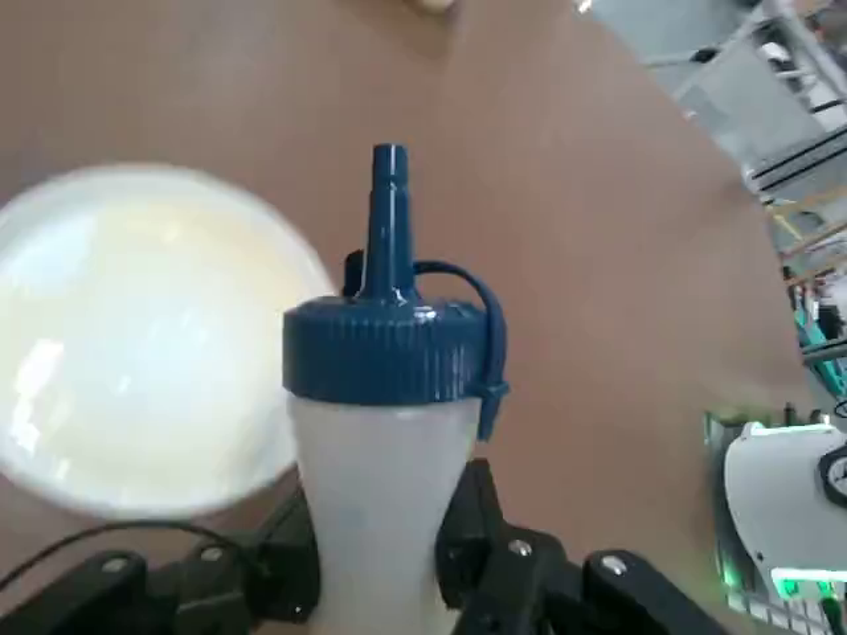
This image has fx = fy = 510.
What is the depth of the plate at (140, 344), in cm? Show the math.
Physical size ≈ 18.6 cm
Opposite edges: (166, 167), (166, 517)
Apparent size = 517 − 167 = 350 px
Distance from the camera = focal length × physical size ÷ apparent size = 510 × 18.6 ÷ 350 = 27.1 cm
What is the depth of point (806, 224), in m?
3.239
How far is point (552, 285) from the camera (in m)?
0.490
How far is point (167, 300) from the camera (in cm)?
27.9
